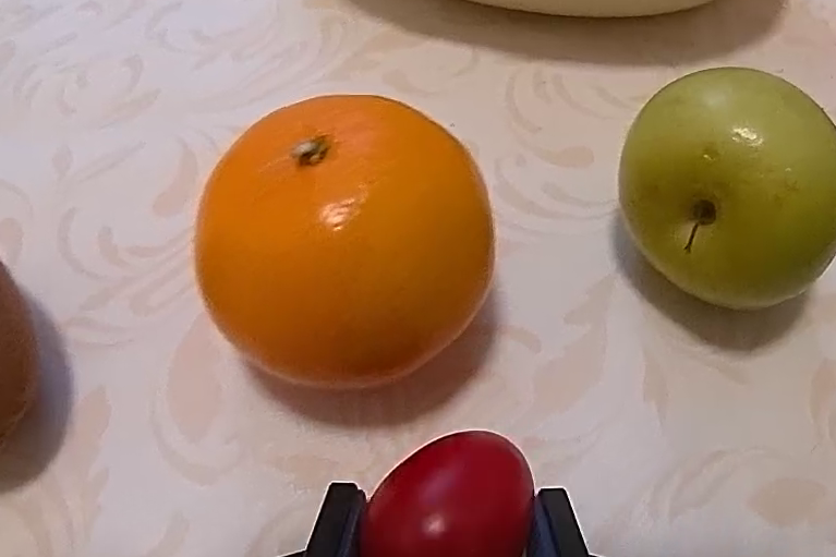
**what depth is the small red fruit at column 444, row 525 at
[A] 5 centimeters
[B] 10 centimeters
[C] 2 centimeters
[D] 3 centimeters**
B

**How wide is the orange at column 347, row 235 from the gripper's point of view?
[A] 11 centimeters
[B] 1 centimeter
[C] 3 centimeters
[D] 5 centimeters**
D

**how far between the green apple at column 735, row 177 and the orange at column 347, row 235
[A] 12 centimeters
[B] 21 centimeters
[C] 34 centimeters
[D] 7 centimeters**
D

